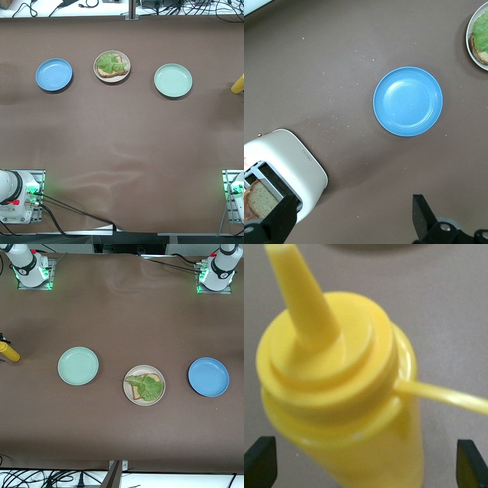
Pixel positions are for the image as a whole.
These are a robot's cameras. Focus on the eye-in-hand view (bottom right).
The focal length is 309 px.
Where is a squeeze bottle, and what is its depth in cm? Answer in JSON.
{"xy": [342, 404], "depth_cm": 7.0}
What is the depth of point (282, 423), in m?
0.078
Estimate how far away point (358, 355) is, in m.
0.072
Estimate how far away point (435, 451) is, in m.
0.204
